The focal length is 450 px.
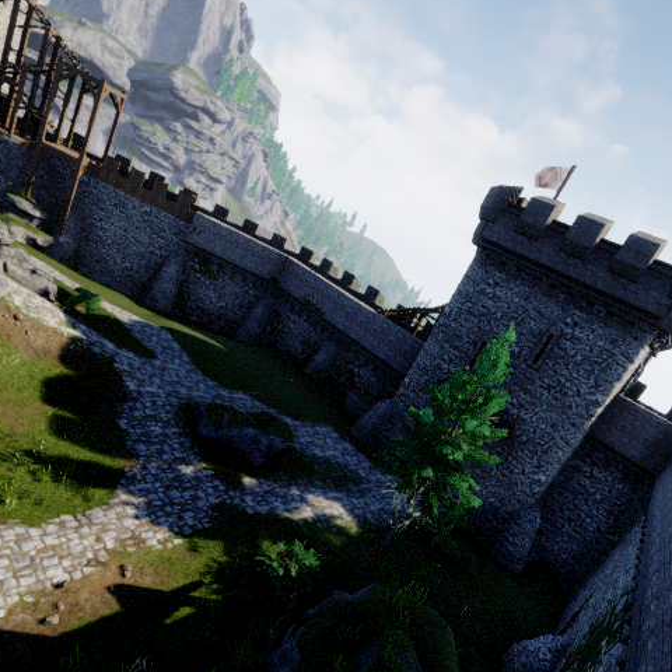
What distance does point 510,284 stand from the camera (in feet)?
80.3

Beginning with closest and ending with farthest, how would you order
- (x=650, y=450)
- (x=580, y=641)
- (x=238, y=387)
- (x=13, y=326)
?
(x=580, y=641), (x=13, y=326), (x=650, y=450), (x=238, y=387)

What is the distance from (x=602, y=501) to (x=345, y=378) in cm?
1889

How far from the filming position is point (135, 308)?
3441cm

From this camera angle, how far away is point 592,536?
75.8 ft

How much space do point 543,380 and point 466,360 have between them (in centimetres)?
426

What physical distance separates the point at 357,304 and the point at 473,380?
1714 centimetres

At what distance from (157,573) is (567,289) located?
860 inches

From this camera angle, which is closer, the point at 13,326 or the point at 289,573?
the point at 289,573

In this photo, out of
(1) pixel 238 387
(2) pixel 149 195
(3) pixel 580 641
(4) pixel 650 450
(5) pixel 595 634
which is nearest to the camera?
(5) pixel 595 634

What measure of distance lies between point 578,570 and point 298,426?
1740cm

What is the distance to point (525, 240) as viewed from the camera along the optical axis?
2379 cm

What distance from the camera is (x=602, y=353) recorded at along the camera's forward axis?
21.4 meters

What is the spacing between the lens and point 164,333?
95.9ft

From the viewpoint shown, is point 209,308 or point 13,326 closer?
point 13,326

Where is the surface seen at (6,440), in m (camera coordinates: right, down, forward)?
(-10.98, 3.53, 15.03)

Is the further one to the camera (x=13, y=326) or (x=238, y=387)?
(x=238, y=387)

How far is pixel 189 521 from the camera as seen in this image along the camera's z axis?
50.6 ft

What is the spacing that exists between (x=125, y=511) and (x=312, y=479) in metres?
9.20

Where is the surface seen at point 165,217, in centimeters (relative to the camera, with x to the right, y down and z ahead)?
(-1407, -966, 3855)

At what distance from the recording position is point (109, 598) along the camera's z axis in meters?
11.8

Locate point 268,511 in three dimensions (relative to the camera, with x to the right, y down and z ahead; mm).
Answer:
(-2719, 7109, 17600)

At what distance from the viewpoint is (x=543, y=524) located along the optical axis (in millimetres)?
24613
